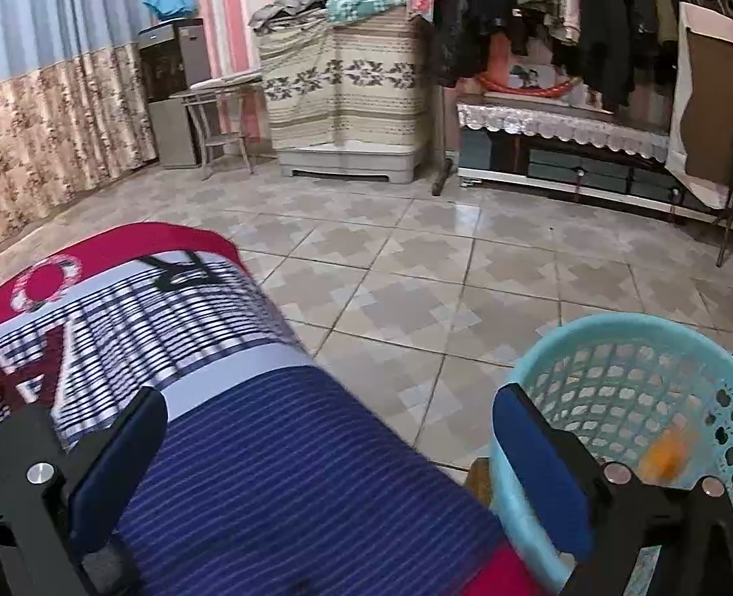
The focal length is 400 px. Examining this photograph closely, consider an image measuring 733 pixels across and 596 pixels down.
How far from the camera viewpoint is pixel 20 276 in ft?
1.026

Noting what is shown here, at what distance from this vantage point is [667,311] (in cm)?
103.7

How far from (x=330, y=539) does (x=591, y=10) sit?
5.862 ft

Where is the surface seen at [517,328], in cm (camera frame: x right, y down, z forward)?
(41.2, 8.6, 103.8)

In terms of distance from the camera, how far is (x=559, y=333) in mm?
273

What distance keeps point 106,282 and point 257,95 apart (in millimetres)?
2199

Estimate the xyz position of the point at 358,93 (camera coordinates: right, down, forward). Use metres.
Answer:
(-0.022, -0.939, 1.678)

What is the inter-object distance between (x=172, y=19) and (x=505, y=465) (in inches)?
112.47

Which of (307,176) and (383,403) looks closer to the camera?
(383,403)

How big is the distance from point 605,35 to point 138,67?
282.8 centimetres

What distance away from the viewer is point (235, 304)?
0.312 m

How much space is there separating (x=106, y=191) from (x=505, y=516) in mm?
2890

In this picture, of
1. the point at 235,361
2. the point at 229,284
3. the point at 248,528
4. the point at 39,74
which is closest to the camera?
the point at 248,528

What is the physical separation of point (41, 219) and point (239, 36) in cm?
175.7

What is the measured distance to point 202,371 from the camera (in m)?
0.240

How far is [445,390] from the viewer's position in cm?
88.5

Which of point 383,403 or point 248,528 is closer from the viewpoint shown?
point 248,528

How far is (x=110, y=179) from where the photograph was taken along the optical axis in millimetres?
2284

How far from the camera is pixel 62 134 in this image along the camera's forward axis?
6.015 ft

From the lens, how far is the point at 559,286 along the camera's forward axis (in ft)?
3.886

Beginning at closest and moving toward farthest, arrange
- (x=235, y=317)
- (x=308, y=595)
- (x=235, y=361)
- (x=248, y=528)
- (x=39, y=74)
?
(x=308, y=595) → (x=248, y=528) → (x=235, y=361) → (x=235, y=317) → (x=39, y=74)

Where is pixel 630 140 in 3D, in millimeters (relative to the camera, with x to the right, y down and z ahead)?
(1218, -680, 1421)
